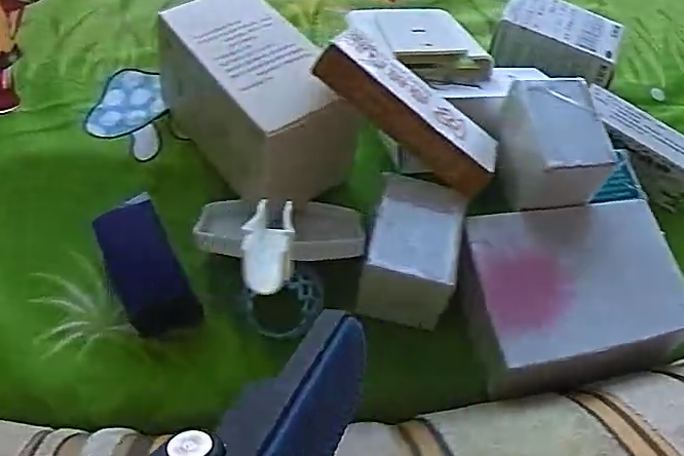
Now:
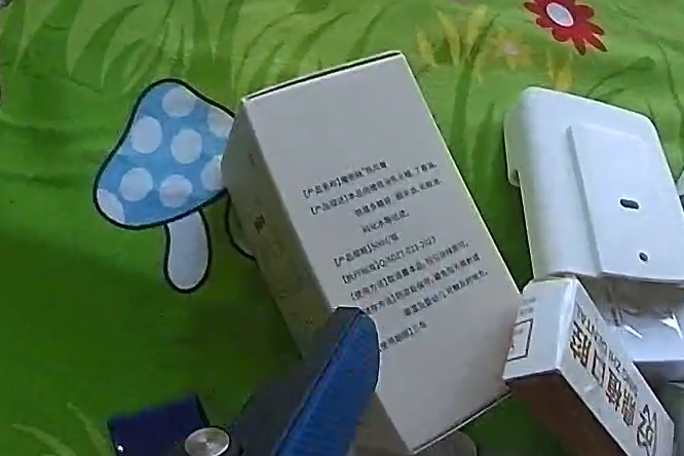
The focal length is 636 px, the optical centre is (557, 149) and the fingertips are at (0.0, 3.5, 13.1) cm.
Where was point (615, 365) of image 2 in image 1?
[397, 68]
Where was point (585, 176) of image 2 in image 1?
[385, 26]
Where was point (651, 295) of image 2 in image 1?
[453, 74]
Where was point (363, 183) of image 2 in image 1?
[227, 29]
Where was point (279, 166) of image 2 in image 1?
[180, 30]
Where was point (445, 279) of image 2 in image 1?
[282, 59]
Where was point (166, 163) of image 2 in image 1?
[128, 106]
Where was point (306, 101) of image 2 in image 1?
[191, 8]
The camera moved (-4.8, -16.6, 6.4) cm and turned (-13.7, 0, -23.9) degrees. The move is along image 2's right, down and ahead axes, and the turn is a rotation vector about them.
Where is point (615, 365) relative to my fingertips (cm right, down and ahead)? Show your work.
In image 1: (397, 68)
Lens distortion: small
Without the rotation = (397, 68) rotated by (13.7, 0, 23.9) degrees = (468, -154)
Disparity in y = -154 - 365 = -519 px
Pixels from centre = -154 - 149 = -303 px
Depth = (focal length * move down - pixels from centre * move ahead) / disparity = (636 * (-16.6) - (-303) * 6.4) / (-519) = (-10557.6 - (-1939.2)) / (-519) = -8618.4 / (-519) = 16.6 cm
Right of the camera: about 1.6 cm
Down from the camera: about 5.9 cm
From the fingertips = (right, down, depth) - fingertips = (1.6, 5.9, 16.6) - (0.0, 3.5, 13.1) = (1.6, 2.4, 3.5) cm
Would closing now pinch that exact spot? no
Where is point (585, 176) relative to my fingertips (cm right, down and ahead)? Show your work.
In image 1: (385, 26)
Lens distortion: small
Without the rotation = (385, 26) rotated by (13.7, 0, 23.9) degrees = (473, -206)
Disparity in y = -206 - 176 = -382 px
Pixels from centre = -206 - 149 = -355 px
Depth = (focal length * move down - pixels from centre * move ahead) / disparity = (636 * (-16.6) - (-355) * 6.4) / (-382) = (-10557.6 - (-2272)) / (-382) = -8285.6 / (-382) = 21.7 cm
Right of the camera = (x - centre x) * depth / focal length = (585 - 557) * 21.7 / 636 = 1.0 cm
Down from the camera = (y - centre y) * depth / focal length = (176 - 149) * 21.7 / 636 = 0.9 cm
From the fingertips = (right, down, depth) - fingertips = (1.0, 0.9, 21.7) - (0.0, 3.5, 13.1) = (1.0, -2.6, 8.6) cm
Would closing now pinch that exact spot? no
